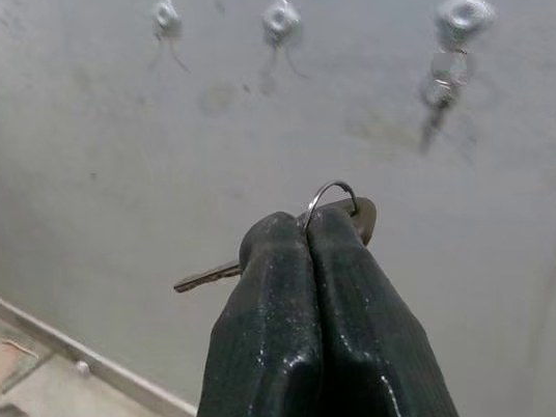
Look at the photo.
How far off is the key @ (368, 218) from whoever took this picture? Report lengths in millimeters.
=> Around 115 mm.
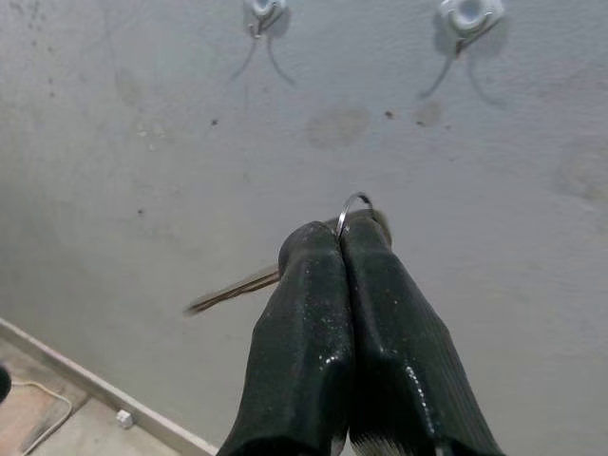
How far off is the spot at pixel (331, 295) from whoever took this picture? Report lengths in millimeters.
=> Around 65 mm.
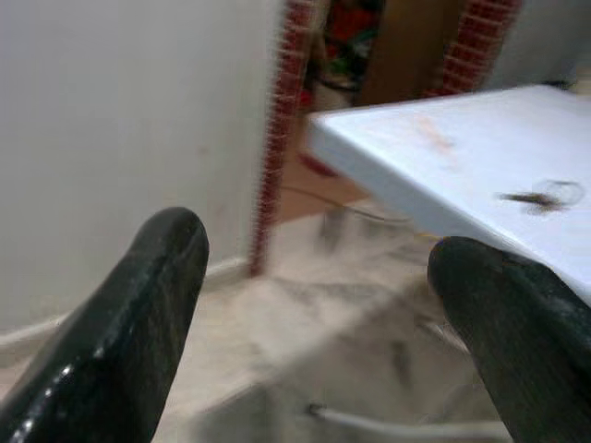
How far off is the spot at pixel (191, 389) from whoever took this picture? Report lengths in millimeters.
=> Around 876 mm.
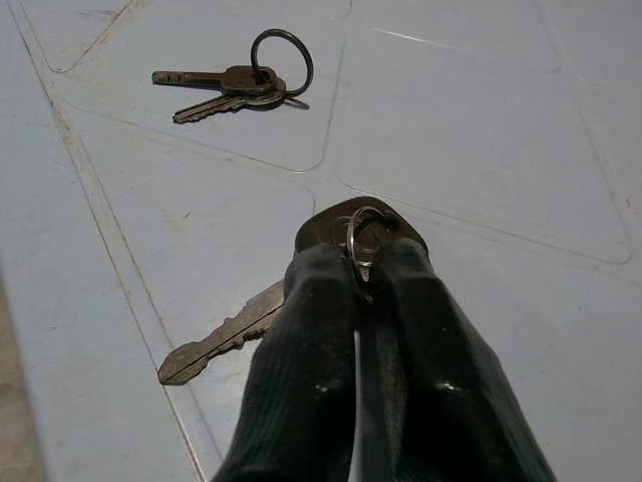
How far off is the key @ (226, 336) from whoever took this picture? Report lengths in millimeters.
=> Around 104 mm.
